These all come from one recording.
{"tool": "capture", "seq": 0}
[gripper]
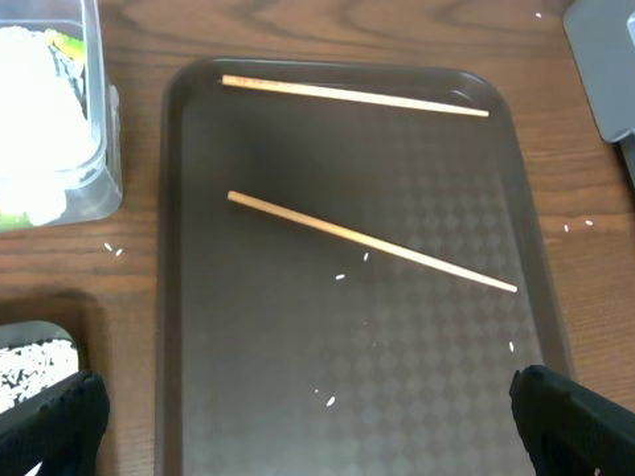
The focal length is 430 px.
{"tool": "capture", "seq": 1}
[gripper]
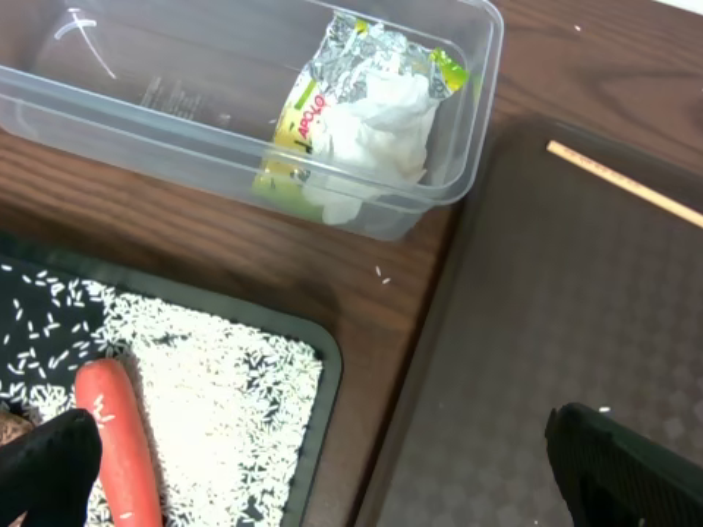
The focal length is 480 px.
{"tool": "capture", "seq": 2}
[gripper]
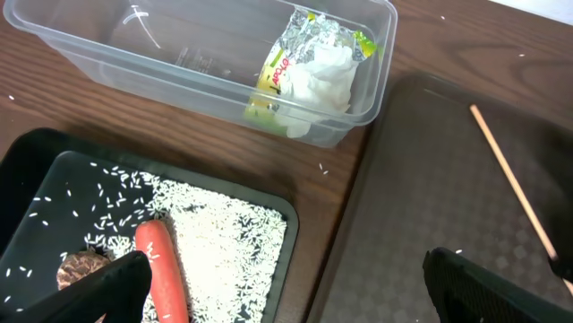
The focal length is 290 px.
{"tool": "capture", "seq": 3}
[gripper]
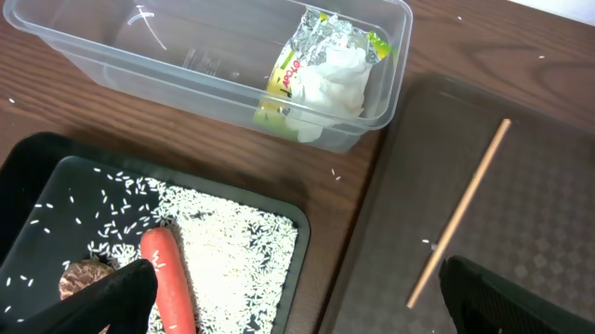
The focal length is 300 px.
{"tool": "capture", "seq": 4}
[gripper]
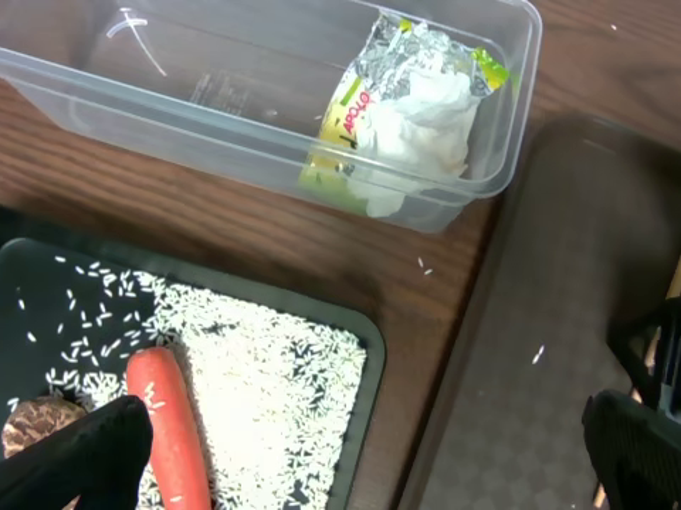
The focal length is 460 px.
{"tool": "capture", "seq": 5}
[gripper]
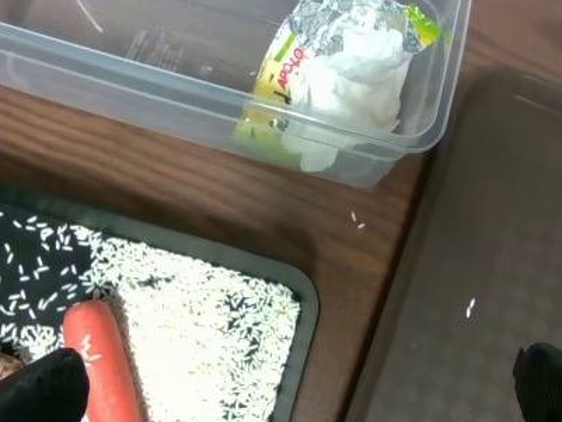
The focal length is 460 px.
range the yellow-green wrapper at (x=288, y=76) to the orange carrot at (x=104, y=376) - 209 mm
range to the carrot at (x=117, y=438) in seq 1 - 245 mm
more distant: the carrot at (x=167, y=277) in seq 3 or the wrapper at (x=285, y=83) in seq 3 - the wrapper
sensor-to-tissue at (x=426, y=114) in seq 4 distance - 268 mm
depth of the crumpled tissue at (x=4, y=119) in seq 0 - 248 mm
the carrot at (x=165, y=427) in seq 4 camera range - 258 mm
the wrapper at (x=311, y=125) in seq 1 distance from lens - 291 mm
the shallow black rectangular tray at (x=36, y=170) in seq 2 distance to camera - 280 mm
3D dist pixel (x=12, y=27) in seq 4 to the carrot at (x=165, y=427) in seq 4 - 254 mm
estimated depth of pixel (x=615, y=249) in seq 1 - 349 mm
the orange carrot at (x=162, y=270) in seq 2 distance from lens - 252 mm
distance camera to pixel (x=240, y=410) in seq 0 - 285 mm
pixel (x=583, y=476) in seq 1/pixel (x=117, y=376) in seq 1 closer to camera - pixel (x=583, y=476) in seq 1
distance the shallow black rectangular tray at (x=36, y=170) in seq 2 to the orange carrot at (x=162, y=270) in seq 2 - 163 mm
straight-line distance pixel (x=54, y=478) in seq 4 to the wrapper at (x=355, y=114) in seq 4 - 259 mm
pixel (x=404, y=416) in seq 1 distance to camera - 296 mm
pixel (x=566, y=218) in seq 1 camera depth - 351 mm
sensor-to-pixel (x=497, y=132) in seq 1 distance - 364 mm
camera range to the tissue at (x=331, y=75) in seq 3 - 272 mm
